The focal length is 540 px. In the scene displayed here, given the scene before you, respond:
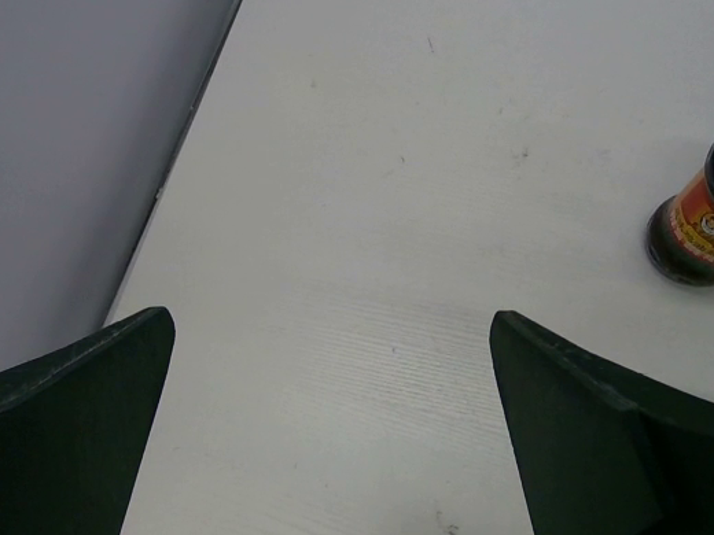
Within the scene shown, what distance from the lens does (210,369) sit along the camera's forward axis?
15.61 inches

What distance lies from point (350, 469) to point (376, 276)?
0.448ft

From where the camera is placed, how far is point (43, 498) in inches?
3.44

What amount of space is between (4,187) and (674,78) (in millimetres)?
501

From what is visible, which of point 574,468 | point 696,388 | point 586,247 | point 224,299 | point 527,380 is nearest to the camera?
point 574,468

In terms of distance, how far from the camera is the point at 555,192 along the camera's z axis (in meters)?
0.40

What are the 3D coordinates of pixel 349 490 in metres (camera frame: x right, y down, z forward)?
(-0.005, 0.147, 0.355)

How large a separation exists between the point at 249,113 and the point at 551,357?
0.42 m

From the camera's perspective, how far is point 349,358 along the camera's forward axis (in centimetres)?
38.4

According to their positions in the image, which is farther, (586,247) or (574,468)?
(586,247)

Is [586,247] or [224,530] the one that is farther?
[586,247]

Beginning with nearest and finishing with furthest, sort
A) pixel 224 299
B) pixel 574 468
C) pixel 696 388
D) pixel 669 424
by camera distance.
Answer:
pixel 669 424 < pixel 574 468 < pixel 696 388 < pixel 224 299

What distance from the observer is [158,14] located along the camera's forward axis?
461 millimetres

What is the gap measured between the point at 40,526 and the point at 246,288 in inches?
13.01

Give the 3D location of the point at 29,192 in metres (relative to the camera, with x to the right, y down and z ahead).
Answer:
(-0.231, -0.053, 0.372)

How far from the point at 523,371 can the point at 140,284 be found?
1.220 feet

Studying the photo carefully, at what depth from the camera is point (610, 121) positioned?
41.5 cm

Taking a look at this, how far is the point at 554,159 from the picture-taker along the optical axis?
1.351 ft

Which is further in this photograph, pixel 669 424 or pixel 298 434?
pixel 298 434

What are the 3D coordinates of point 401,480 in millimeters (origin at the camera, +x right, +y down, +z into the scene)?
(29, 139, 352)

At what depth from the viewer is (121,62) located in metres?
0.43

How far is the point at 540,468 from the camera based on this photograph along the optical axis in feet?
0.37

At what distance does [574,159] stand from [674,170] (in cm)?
7.1
